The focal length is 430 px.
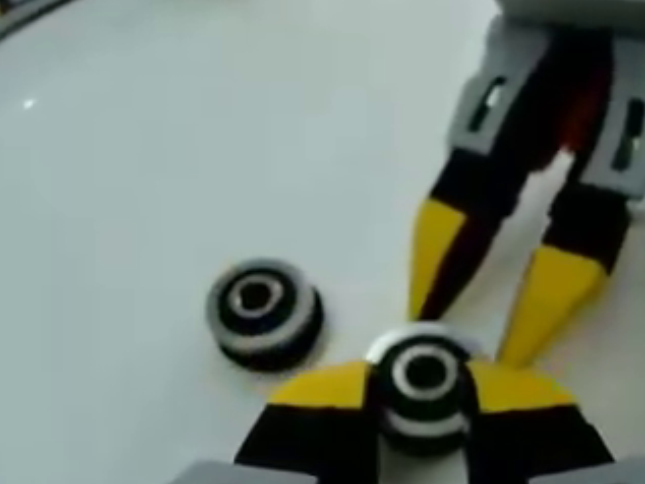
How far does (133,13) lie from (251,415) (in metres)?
0.68

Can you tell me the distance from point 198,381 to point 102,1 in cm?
91.4

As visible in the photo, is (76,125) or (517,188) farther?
(76,125)

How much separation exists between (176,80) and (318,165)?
0.20 metres

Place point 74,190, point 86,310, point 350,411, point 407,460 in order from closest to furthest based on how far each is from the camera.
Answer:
1. point 350,411
2. point 407,460
3. point 86,310
4. point 74,190

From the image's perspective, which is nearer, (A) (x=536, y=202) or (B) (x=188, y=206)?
(A) (x=536, y=202)

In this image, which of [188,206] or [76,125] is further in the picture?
[76,125]

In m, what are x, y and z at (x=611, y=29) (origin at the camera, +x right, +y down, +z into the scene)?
(0.099, -0.072, 0.112)

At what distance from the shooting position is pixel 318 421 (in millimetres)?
81

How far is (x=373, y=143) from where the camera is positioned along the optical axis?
0.25m

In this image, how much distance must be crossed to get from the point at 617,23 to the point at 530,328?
107 mm

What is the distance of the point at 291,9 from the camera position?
17.97 inches

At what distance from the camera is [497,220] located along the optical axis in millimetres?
153

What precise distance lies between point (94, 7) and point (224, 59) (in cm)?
61.0

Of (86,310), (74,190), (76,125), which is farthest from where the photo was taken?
(76,125)

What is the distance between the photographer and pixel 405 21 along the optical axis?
15.07 inches

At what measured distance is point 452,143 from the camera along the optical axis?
0.513 feet

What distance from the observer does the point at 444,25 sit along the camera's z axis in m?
0.37

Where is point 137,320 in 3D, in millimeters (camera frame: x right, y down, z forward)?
(-85, 38, 184)

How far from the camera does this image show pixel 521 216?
18.9 centimetres

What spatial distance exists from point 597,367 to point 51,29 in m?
0.95

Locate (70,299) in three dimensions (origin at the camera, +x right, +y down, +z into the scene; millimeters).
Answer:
(-131, 35, 196)

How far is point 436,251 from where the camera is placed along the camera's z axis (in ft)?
0.48
